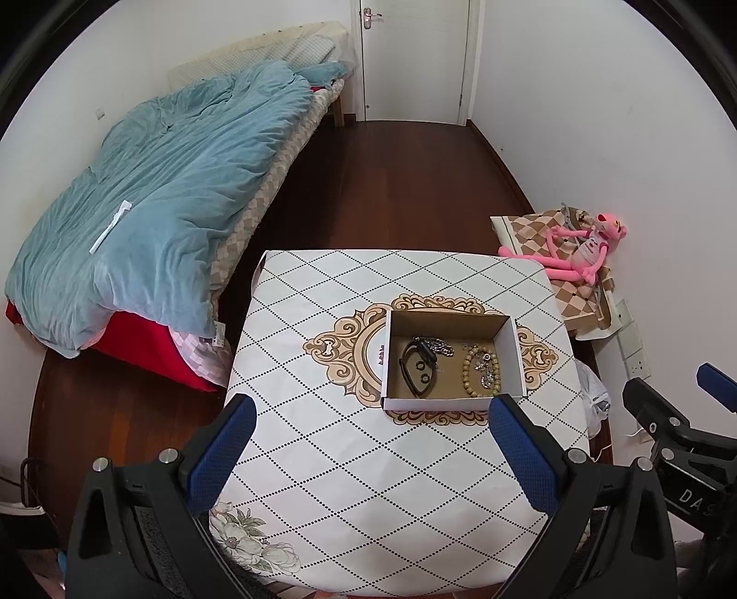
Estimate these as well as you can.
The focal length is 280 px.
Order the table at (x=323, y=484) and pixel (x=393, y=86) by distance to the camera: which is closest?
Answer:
the table at (x=323, y=484)
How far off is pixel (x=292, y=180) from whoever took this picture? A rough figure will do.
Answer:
147 centimetres
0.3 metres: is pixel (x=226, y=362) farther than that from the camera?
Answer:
yes
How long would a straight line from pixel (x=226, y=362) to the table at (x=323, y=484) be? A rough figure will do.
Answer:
36 centimetres
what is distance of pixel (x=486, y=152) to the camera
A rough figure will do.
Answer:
167 centimetres
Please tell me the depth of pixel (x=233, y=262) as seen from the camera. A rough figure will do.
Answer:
59 centimetres
